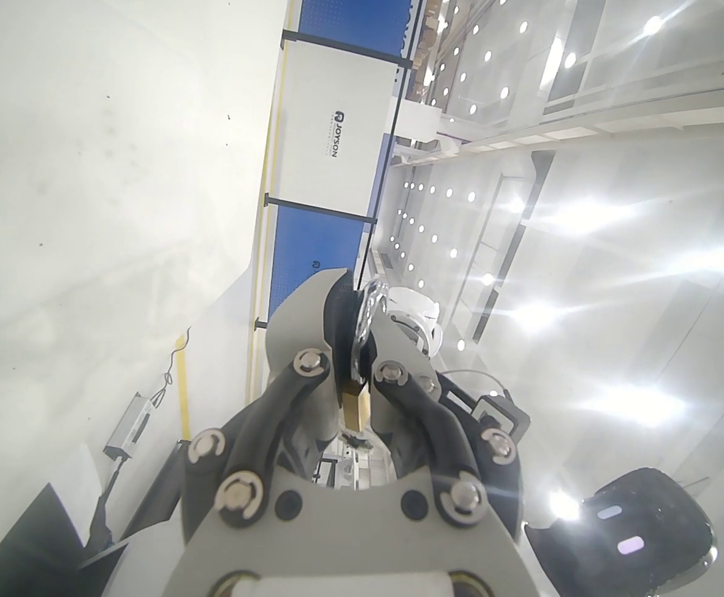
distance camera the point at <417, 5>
About 2.46 m.
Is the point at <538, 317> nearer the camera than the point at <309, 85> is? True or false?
False.
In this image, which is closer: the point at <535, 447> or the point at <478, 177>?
The point at <535, 447>.
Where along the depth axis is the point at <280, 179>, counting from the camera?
About 3.00 m.
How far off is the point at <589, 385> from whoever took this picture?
About 4.09 m.
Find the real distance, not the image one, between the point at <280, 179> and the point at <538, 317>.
About 4.72 m.
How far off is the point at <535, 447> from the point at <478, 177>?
About 5.84 m.
